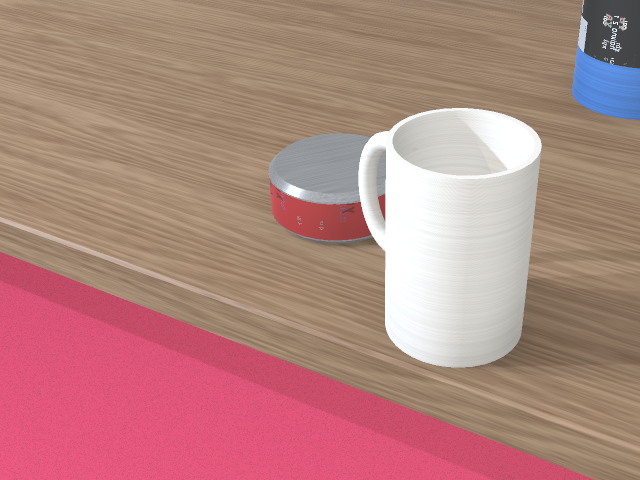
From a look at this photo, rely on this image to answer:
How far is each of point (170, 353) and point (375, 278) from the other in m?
1.310

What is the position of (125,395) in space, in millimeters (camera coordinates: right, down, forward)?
(-352, 282, 1690)

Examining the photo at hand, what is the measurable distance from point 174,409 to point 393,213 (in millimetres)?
1289

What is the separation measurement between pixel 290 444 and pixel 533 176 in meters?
1.220

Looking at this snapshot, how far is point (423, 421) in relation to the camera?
1610mm

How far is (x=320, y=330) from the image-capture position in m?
0.492

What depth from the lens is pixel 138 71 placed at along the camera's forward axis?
0.793m

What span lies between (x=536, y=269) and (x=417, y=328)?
0.108 meters

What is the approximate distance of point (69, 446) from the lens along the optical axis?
1588 mm

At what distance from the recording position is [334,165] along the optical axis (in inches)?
22.43

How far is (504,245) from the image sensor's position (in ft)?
1.407

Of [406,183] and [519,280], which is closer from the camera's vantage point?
[406,183]

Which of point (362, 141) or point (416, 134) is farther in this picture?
point (362, 141)

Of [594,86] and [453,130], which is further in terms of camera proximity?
[594,86]

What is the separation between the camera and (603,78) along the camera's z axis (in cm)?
68.2

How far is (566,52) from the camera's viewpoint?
0.796 meters

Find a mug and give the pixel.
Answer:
[454,231]

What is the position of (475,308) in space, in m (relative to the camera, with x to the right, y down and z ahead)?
(0.074, 0.033, 0.444)
